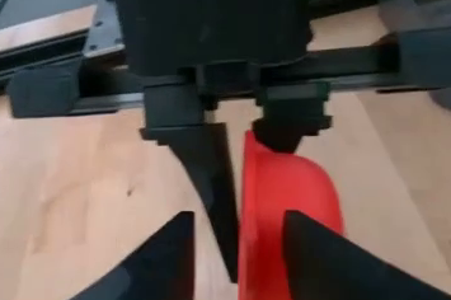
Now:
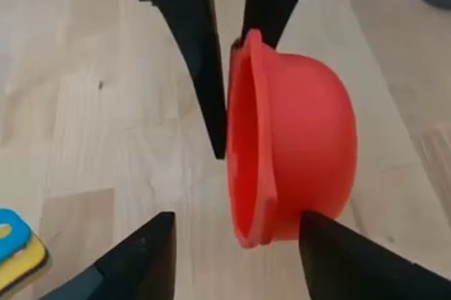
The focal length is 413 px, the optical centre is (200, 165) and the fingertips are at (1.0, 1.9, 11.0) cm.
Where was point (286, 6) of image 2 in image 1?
[291, 143]
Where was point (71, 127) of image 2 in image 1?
[101, 233]
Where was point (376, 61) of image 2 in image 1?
[394, 165]
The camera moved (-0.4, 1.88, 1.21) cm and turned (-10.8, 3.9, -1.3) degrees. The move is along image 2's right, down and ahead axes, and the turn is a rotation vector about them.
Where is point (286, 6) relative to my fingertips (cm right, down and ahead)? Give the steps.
In image 1: (291, 143)
Lens distortion: small
With the camera's turn undone = (291, 143) rotated by (10.8, -3.9, 1.3) degrees = (265, 66)
Shift in y = 66 − 6 = 60 px
Pixels from centre = 66 − 165 = -99 px
Depth = (focal length × move down − pixels from centre × move ahead) ÷ shift = (413 × 1.88 − (-99) × 1.21) ÷ 60 = (776.44 − (-119.79)) ÷ 60 = 896.23 ÷ 60 = 14.9 cm
Right of the camera = (x − centre x) × depth ÷ focal length = (286 − 200) × 14.9 ÷ 413 = 3.1 cm
Down from the camera = (y − centre y) × depth ÷ focal length = (6 − 165) × 14.9 ÷ 413 = -5.7 cm
From the fingertips = (right, down, depth) − fingertips = (3.1, -5.7, 14.9) − (1.0, 1.9, 11.0) = (2.1, -7.6, 3.9) cm
Is that point where the fingertips would close? no
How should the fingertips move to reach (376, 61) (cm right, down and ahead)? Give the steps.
In image 1: (394, 165)
Lens distortion: small
With the camera's turn undone = (394, 165) rotated by (10.8, -3.9, 1.3) degrees = (364, 91)
Shift in y = 91 − 61 = 30 px
Pixels from centre = 91 − 165 = -74 px
Depth = (focal length × move down − pixels from centre × move ahead) ÷ shift = (413 × 1.88 − (-74) × 1.21) ÷ 30 = (776.44 − (-89.54)) ÷ 30 = 865.98 ÷ 30 = 28.9 cm
Right of the camera = (x − centre x) × depth ÷ focal length = (376 − 200) × 28.9 ÷ 413 = 12.3 cm
Down from the camera = (y − centre y) × depth ÷ focal length = (61 − 165) × 28.9 ÷ 413 = -7.3 cm
From the fingertips = (right, down, depth) − fingertips = (12.3, -7.3, 28.9) − (1.0, 1.9, 11.0) = (11.3, -9.2, 17.9) cm
Is that point where the fingertips would close? no
